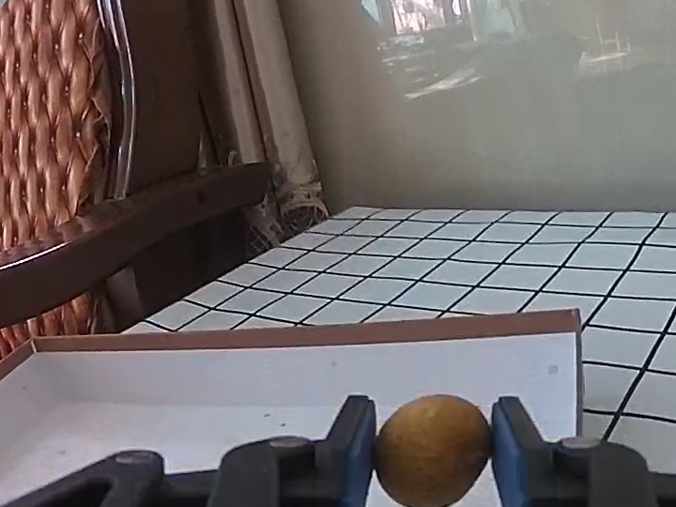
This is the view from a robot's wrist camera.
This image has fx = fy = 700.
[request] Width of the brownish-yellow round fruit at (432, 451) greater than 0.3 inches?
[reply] Yes
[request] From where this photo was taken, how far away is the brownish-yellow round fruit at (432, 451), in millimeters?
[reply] 119 millimeters
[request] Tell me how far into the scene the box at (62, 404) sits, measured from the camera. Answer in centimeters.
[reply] 38.1 centimeters
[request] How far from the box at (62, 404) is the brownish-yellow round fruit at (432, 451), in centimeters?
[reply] 35.4 centimeters
